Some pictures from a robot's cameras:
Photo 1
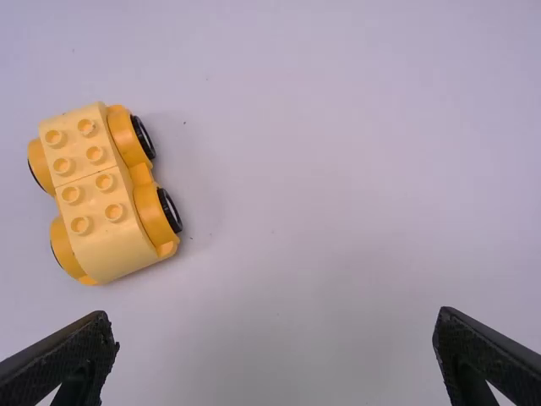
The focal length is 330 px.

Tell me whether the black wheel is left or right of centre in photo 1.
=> left
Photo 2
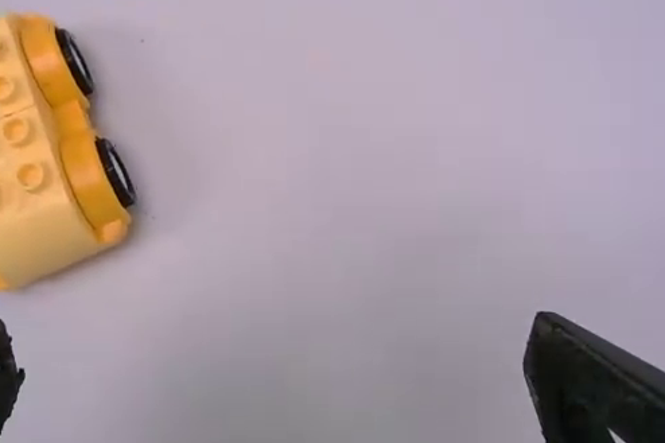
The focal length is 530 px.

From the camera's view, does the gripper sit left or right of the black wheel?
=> right
